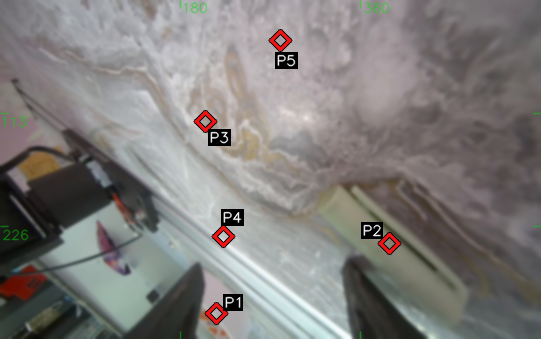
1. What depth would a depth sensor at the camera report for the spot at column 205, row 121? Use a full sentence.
The distance from the camera to the spot at column 205, row 121 is 10.5 centimetres.
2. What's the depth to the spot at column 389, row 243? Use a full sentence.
The distance between the lens and the spot at column 389, row 243 is 7.3 centimetres.
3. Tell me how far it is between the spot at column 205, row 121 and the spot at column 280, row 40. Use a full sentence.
Measured point to point, the spot at column 205, row 121 and the spot at column 280, row 40 are 5.9 centimetres apart.
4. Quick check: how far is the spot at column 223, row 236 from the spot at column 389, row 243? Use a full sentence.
The Euclidean distance from the spot at column 223, row 236 to the spot at column 389, row 243 measures 12.3 centimetres.
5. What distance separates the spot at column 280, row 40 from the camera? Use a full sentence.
The z-distance from the camera to the spot at column 280, row 40 is 6.5 centimetres.
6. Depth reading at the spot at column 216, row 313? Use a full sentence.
The spot at column 216, row 313 has a depth from the camera of 19.3 centimetres.
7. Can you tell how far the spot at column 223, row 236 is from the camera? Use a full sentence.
The spot at column 223, row 236 has a depth from the camera of 15.7 centimetres.
